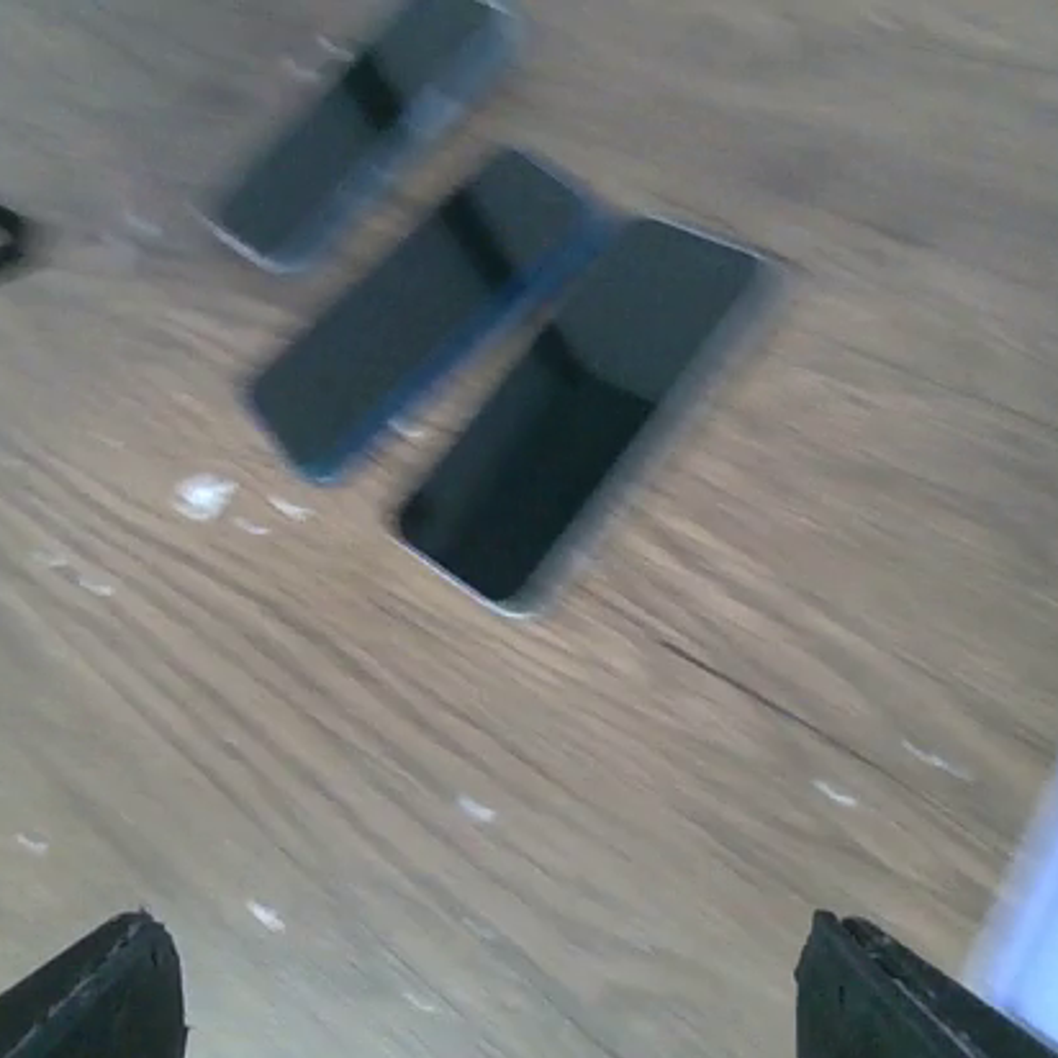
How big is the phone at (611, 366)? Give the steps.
Actual size: about 14.6 cm
Edges: (451, 579), (710, 237)
Size in pixels = sqrt((710 - 451)^2 + (579 - 237)^2) = 429 px
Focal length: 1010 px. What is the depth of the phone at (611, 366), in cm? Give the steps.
Distance from the camera = focal length * actual size / size in pixels = 1010 * 14.6 / 429 = 34.4 cm
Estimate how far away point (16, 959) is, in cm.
35.1
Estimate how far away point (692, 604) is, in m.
0.305
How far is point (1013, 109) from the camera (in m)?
0.325
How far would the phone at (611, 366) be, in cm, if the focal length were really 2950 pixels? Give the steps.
Distance from the camera = focal length * actual size / size in pixels = 2950 * 14.6 / 429 = 100.4 cm
